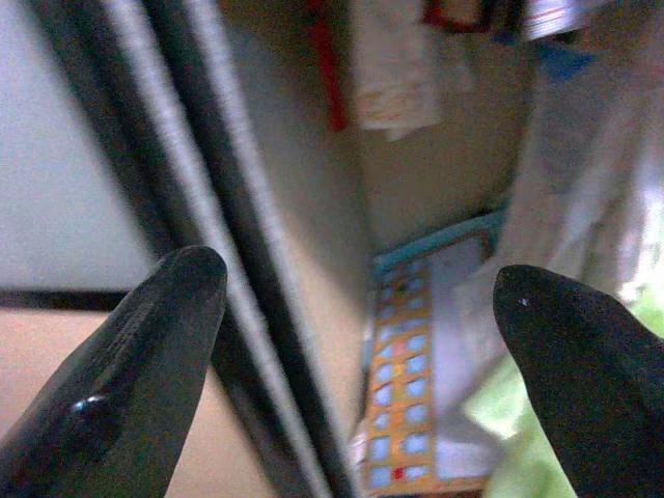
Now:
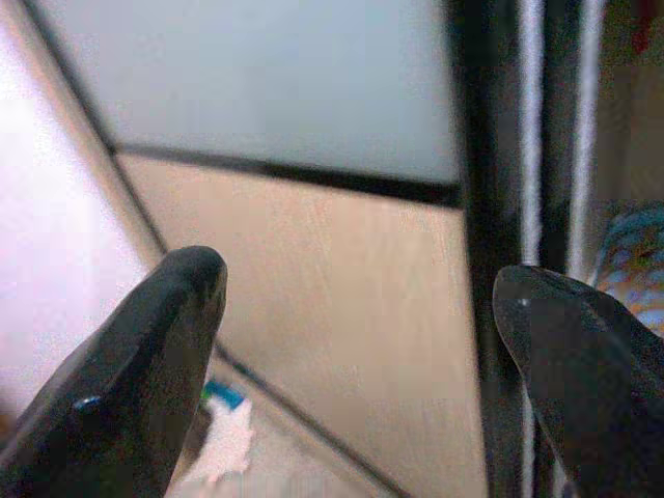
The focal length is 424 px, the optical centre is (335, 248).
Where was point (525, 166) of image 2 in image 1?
hidden
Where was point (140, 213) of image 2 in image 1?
out of view
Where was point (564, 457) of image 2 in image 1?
on the gripper
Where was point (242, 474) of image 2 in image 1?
out of view
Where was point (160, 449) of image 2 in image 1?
on the gripper
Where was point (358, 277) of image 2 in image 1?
hidden
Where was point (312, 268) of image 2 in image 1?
hidden
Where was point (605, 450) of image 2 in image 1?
on the gripper
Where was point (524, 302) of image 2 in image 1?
on the gripper
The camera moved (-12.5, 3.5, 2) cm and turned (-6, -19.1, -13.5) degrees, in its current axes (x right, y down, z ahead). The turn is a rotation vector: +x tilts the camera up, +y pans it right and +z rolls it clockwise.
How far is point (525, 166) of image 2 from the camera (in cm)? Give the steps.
In image 1: hidden, so can't triangulate
Depth by eye ≈ 26.0 cm
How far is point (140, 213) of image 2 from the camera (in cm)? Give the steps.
In image 1: out of view, so can't triangulate
Depth by eye ≈ 81.7 cm
